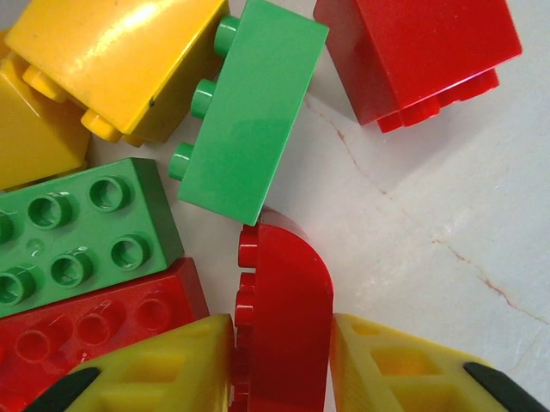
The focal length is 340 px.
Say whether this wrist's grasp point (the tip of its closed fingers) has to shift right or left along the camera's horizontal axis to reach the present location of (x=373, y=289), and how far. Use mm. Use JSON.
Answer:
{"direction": "right", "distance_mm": 31}

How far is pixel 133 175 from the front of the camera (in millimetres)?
88

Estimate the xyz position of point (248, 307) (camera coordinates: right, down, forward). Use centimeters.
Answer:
(-0.7, 2.6, 8.5)

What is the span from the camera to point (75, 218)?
0.087 meters

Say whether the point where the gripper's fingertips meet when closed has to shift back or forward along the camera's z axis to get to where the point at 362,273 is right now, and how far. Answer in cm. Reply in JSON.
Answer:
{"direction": "forward", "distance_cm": 1.9}

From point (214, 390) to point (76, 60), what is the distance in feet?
0.255

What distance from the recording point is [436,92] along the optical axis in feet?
0.250

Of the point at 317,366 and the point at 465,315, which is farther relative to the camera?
the point at 465,315

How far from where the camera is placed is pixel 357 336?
0.249 feet

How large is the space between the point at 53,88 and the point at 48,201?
29mm

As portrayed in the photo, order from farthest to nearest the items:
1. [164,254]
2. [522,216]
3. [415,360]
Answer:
[522,216]
[164,254]
[415,360]

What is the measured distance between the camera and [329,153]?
108 millimetres

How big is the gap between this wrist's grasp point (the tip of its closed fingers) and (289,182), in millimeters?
45

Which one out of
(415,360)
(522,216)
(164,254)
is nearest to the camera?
(415,360)

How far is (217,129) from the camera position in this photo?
75mm

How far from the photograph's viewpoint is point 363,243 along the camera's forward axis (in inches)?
4.41

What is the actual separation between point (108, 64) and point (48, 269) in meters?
0.053

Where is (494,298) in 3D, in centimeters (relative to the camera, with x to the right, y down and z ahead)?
(7.6, 3.2, 11.6)

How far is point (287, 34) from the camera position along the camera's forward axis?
0.242 feet

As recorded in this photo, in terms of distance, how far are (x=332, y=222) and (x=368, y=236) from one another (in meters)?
0.013

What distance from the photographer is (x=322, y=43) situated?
0.244ft

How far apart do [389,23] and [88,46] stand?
6.6 cm

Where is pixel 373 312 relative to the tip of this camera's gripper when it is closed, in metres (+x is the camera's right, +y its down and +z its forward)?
(0.032, 0.002, 0.021)

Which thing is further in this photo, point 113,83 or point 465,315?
point 465,315

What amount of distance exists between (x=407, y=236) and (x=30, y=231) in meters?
0.111

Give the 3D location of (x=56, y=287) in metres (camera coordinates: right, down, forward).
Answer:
(-0.058, 0.022, 0.089)

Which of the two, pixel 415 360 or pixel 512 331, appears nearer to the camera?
pixel 415 360
